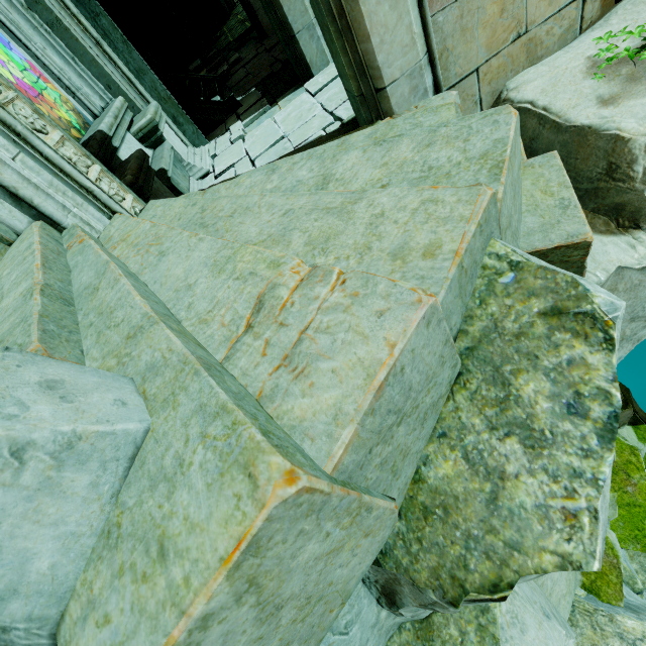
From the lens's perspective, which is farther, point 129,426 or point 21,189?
point 21,189

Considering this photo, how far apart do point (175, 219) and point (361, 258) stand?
2.27 metres

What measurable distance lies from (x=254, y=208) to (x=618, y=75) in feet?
10.7

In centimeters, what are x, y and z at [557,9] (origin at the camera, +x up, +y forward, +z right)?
(301, 310, 225)

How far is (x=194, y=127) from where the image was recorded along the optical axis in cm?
701

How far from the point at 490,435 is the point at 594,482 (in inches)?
13.4

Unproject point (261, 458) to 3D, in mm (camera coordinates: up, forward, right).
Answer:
(-314, 747, -141)

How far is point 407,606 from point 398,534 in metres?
0.38

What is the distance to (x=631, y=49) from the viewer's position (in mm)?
2732

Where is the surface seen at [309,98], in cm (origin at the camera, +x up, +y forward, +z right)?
(402, 579, -24)

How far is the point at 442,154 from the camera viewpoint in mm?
1896

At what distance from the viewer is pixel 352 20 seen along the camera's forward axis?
2.74m

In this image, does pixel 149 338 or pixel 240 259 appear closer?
pixel 149 338

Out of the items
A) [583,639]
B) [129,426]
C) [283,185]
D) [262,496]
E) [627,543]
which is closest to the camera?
[262,496]

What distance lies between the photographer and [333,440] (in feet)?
3.10

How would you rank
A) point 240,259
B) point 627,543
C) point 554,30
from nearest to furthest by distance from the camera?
1. point 240,259
2. point 554,30
3. point 627,543

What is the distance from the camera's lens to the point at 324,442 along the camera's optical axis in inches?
37.6

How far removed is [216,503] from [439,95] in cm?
370

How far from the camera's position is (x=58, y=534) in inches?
31.5

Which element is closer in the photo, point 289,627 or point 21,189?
point 289,627

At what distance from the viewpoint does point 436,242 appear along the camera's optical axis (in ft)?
4.61

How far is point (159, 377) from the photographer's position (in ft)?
3.64

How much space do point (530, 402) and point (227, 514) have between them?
1.19 meters
